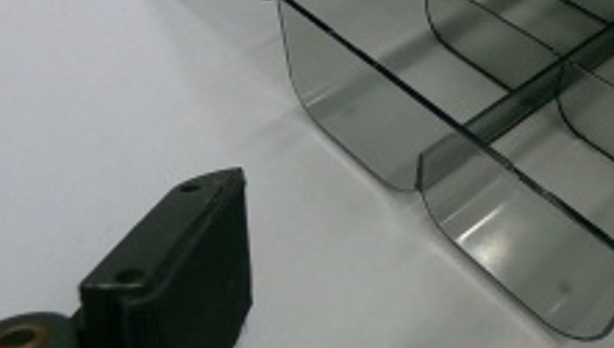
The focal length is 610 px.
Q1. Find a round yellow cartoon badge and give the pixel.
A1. not in frame

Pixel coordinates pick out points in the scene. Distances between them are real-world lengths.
Q2. how far is it pixel 415,296 to pixel 518,327
No need to be exact.
A2. 0.03 m

